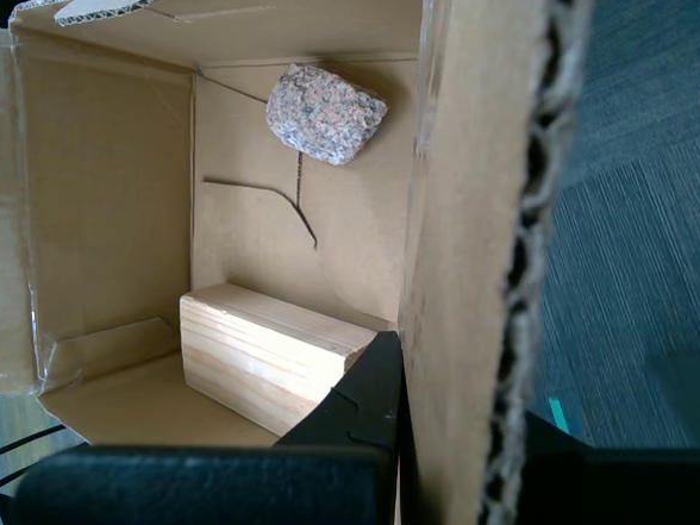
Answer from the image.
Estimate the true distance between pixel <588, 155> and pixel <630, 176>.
approx. 0.9 inches
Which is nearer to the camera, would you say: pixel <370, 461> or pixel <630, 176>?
pixel <370, 461>
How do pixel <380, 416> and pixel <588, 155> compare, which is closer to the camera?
pixel <380, 416>
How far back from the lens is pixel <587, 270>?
approx. 8.9 inches
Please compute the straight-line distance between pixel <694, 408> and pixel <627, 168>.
approx. 4.5 inches
